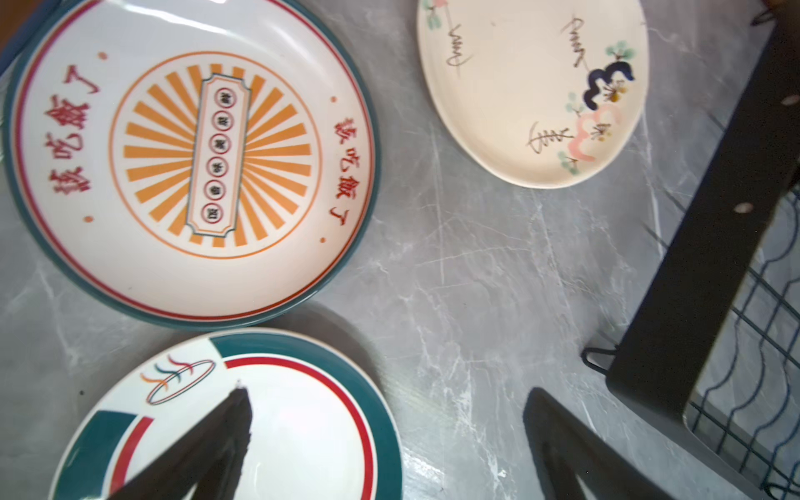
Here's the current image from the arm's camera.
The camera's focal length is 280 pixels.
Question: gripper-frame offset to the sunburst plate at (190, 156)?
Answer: 12.6cm to the left, 5.6cm up, 11.8cm forward

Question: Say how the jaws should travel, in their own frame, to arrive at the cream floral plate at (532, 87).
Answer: 11.4cm to the right, 9.3cm up, 19.3cm forward

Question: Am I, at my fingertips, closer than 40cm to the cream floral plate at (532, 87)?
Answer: yes

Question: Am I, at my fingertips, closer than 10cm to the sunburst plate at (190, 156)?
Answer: no

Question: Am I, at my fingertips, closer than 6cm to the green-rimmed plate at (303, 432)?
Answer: no

